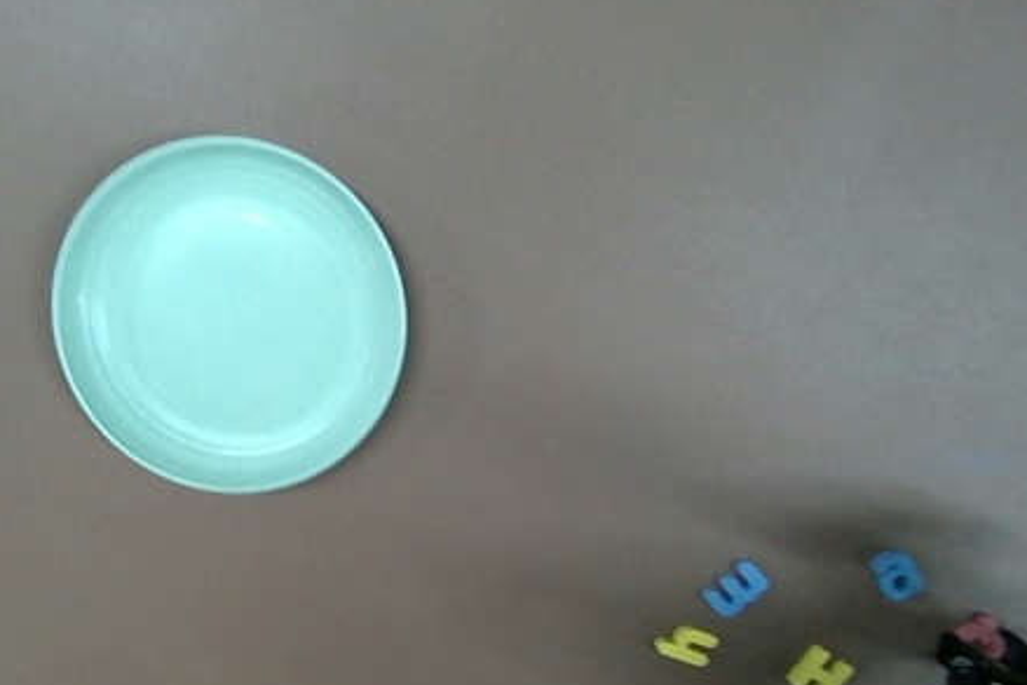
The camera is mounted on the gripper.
**Question:** Camera distance of the green plate? (Unit: mm) Digits only.
**Answer:** 531

**Question:** Tell me the width of the green plate in the real world. (Unit: mm) Digits only.
**Answer:** 200

